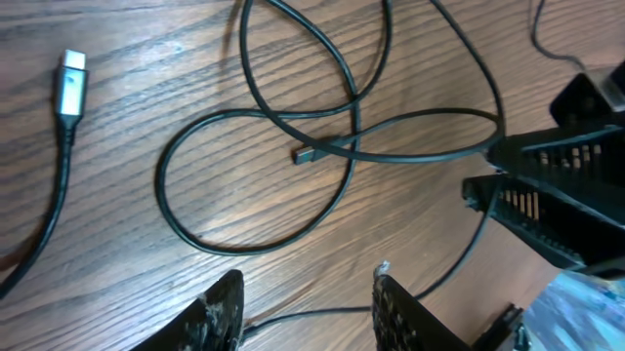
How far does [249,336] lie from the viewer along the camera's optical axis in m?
0.237

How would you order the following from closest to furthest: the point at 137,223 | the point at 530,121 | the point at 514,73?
the point at 137,223 < the point at 514,73 < the point at 530,121

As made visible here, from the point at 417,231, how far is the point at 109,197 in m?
0.274

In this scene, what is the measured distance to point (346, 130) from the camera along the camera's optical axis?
0.245 metres

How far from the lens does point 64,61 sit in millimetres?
137

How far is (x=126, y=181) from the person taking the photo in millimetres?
167

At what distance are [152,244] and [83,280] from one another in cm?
3.7

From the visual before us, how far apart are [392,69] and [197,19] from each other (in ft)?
0.508

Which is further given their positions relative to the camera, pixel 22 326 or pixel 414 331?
pixel 22 326

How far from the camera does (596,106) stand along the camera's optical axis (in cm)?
20.6

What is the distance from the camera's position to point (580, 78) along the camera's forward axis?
21.5 centimetres

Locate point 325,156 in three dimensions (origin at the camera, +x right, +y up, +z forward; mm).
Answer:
(9, 15, 240)

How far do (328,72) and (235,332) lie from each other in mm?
184

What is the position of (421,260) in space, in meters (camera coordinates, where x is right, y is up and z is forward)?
(0.118, -0.093, 0.346)

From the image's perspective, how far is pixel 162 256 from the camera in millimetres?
187

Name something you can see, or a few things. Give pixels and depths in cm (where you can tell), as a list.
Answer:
- thin cable (323, 311)
- silver plug (71, 83): 13.7 cm

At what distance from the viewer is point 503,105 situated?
371mm

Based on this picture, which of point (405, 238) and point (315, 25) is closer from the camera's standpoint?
point (315, 25)
